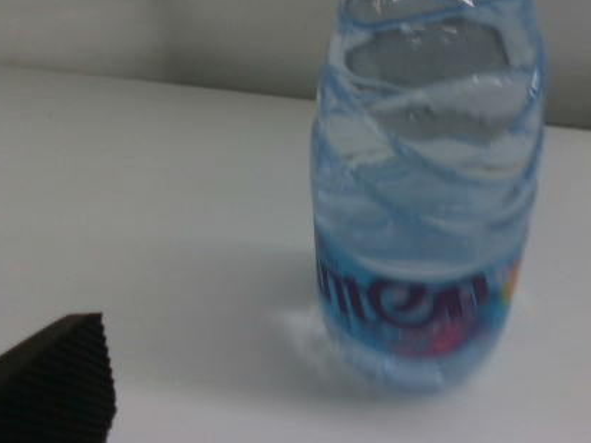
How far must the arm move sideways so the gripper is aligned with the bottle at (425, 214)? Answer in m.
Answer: Right 0.013 m
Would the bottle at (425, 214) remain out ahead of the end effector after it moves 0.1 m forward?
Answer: Nope
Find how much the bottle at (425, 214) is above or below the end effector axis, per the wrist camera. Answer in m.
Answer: Up 0.007 m
